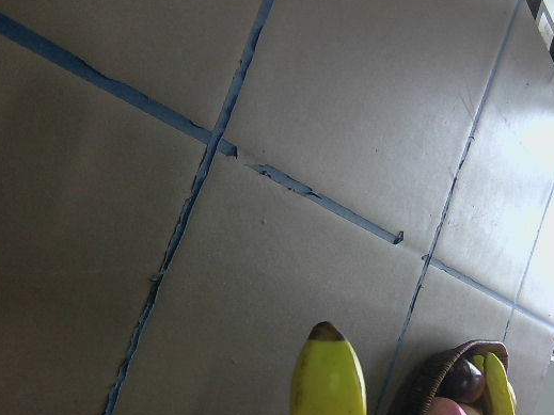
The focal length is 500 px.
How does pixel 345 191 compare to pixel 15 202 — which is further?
pixel 345 191

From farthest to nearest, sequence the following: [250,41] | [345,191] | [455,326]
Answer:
[455,326] > [345,191] > [250,41]

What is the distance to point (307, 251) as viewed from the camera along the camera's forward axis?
47.5cm

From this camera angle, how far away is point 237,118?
383 millimetres

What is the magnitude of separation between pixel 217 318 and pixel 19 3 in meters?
0.263

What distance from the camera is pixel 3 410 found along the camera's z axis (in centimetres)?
30.0

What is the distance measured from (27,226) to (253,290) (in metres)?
0.200

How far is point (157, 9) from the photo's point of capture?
319mm

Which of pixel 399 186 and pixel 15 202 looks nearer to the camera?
pixel 15 202

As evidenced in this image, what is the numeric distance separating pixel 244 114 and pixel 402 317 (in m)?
0.375

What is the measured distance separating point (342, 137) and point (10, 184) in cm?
29.6

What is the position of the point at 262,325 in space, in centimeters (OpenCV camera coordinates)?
(-1.4, 10.7, 45.0)

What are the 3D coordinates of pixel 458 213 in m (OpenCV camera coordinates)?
(0.251, 0.009, 0.688)

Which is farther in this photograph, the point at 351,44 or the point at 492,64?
the point at 492,64

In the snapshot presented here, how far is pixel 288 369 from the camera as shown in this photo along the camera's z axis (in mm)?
490

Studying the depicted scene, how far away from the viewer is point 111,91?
0.308 metres

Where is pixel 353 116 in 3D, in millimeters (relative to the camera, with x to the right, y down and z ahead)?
(75, -88, 483)

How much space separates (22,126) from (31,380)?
0.157 metres

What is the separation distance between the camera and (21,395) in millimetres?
306

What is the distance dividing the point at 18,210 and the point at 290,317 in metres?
0.272

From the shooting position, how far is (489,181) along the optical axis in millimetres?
744

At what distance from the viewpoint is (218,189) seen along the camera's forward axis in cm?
38.3

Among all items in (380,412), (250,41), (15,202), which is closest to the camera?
(15,202)
